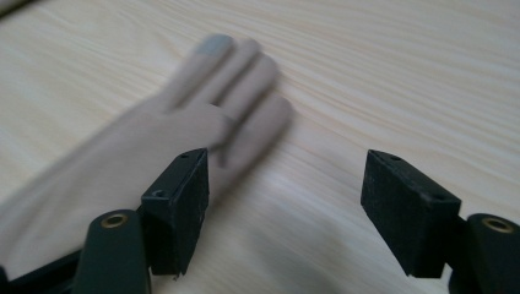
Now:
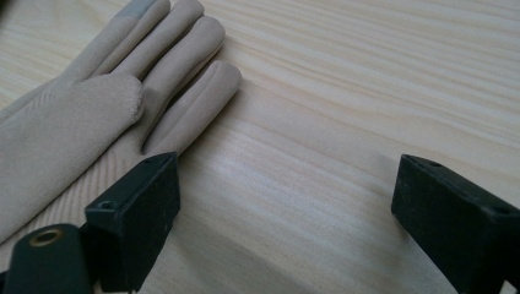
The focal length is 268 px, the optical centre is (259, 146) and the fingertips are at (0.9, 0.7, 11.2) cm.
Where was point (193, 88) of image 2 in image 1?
[255, 117]
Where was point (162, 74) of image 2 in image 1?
[232, 103]
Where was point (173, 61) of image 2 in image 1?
[240, 93]
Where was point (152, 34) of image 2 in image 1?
[223, 70]
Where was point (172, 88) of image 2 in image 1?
[239, 116]
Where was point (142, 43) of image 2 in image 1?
[215, 76]
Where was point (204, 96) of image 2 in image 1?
[263, 123]
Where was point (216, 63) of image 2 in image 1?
[272, 95]
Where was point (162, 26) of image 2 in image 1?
[230, 63]
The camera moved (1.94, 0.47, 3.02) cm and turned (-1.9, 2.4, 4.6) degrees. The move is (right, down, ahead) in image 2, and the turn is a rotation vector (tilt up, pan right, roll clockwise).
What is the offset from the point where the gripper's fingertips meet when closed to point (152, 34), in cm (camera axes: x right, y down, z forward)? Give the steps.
Match in image 1: (223, 70)
Lens distortion: small
Without the rotation = (223, 70) rotated by (1.9, -2.4, -4.6) degrees = (205, 63)
Parallax in x = 205 - 152 = 53 px
Pixels from centre = 205 - 259 = -54 px
Depth = (focal length * move right - pixels from centre * move ahead) / parallax = (268 * 1.94 - (-54) * 3.02) / 53 = (519.92 - (-163.08)) / 53 = 683 / 53 = 12.9 cm
Right of the camera = (x - centre x) * depth / focal length = (152 - 259) * 12.9 / 268 = -5.2 cm
Down from the camera = (y - centre y) * depth / focal length = (34 - 146) * 12.9 / 268 = -5.4 cm
From the fingertips = (right, down, depth) - fingertips = (-5.2, -5.4, 12.9) - (0.9, 0.7, 11.2) = (-6.1, -6.1, 1.7) cm
Would the fingertips close on that exact spot? no
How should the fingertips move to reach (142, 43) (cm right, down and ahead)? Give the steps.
Match in image 1: (215, 76)
Lens distortion: small
Without the rotation = (215, 76) rotated by (1.9, -2.4, -4.6) degrees = (197, 70)
Parallax in x = 197 - 142 = 55 px
Pixels from centre = 197 - 259 = -62 px
Depth = (focal length * move right - pixels from centre * move ahead) / parallax = (268 * 1.94 - (-62) * 3.02) / 55 = (519.92 - (-187.24)) / 55 = 707.16 / 55 = 12.9 cm
Right of the camera = (x - centre x) * depth / focal length = (142 - 259) * 12.9 / 268 = -5.6 cm
Down from the camera = (y - centre y) * depth / focal length = (43 - 146) * 12.9 / 268 = -5.0 cm
From the fingertips = (right, down, depth) - fingertips = (-5.6, -5.0, 12.9) - (0.9, 0.7, 11.2) = (-6.5, -5.7, 1.7) cm
Would the fingertips close on that exact spot? no
